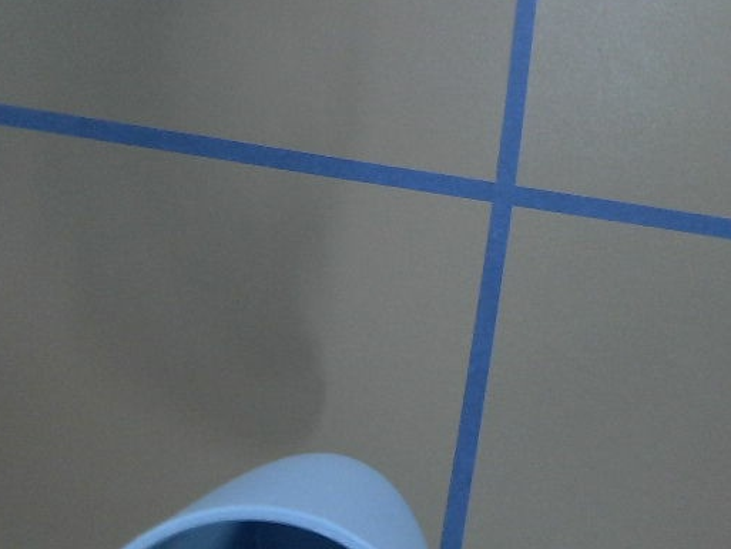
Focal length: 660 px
Please report the distance between the lens and the surface at (470, 53). Use centimeters. -> 33.0
From where this photo was taken, how far away is the surface at (346, 536) in centimeters? -> 13.6
Find the depth of the surface at (493, 535). Use centimeters. -> 31.1
How far is the surface at (455, 207) from me, looking through this camera in centimeters? -> 32.4
Please give distance of the surface at (455, 207) from the surface at (470, 53). Use centimeters. -> 7.8
Distance of the surface at (345, 194) relative to the surface at (346, 536) in centimeters? -> 21.0
Measure how far the surface at (479, 114) and the surface at (580, 208) are from each other. Use centimeters. -> 6.8
